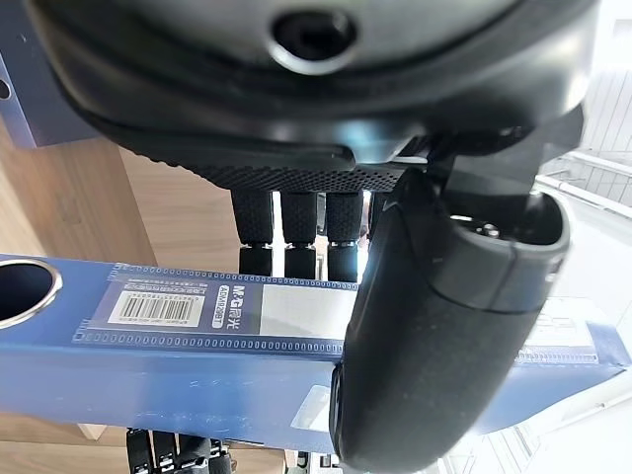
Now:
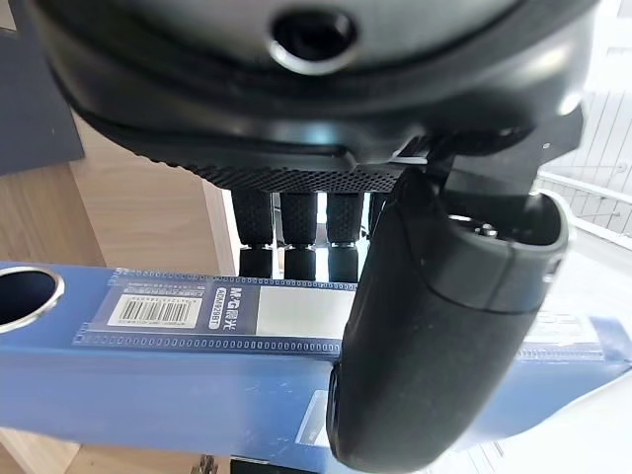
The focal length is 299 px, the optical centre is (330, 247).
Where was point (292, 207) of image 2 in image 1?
on the gripper
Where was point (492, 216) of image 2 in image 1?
on the gripper
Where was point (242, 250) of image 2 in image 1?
on the gripper
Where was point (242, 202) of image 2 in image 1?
on the gripper
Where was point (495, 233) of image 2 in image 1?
on the gripper
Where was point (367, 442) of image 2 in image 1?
on the gripper
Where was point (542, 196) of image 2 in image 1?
on the gripper
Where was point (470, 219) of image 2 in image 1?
on the gripper
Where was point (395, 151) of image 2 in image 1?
on the gripper
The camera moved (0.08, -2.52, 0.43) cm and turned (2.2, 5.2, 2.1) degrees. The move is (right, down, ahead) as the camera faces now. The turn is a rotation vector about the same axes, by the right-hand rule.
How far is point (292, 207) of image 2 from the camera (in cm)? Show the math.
Match in image 1: it moves with the camera, so can't triangulate
Depth ≈ 13.4 cm
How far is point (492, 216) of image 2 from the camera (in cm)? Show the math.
Match in image 1: it moves with the camera, so can't triangulate
Depth ≈ 6.0 cm
